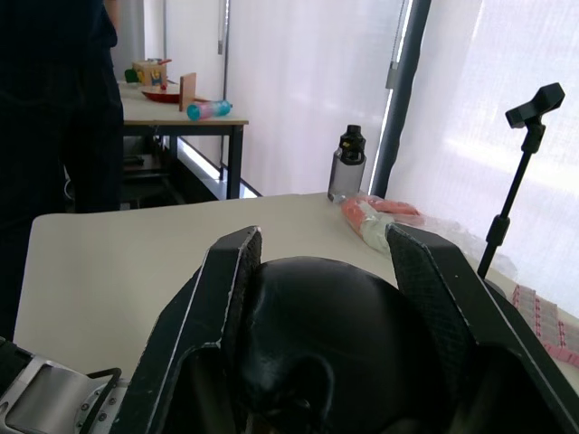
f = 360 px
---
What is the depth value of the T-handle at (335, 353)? 2.4 inches
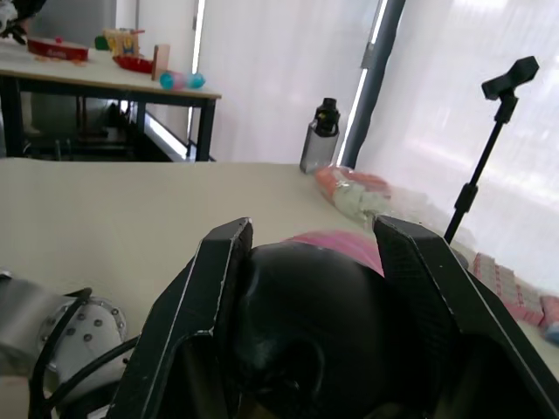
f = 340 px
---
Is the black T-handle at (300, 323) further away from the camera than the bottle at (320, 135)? no
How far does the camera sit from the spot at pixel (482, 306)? 2.4 inches
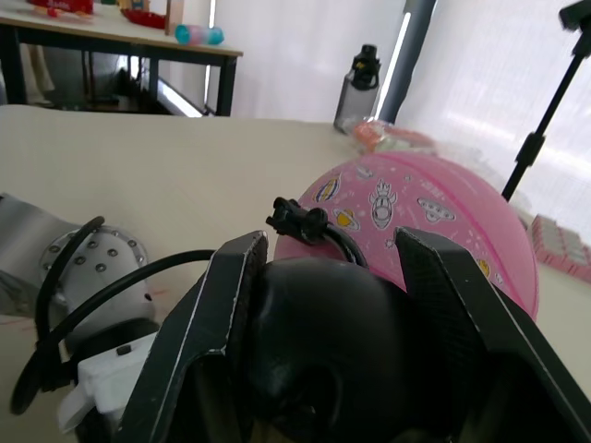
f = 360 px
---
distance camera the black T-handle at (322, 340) 2.5 inches
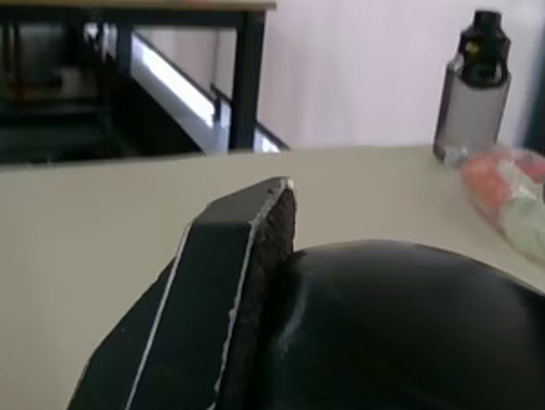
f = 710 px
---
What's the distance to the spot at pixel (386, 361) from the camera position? 2.6 inches
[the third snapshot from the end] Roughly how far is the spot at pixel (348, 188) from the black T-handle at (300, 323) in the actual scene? 27.6 inches
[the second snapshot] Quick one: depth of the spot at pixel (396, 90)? 40.0 inches
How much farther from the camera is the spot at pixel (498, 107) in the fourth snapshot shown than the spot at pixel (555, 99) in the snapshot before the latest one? 15.0 inches
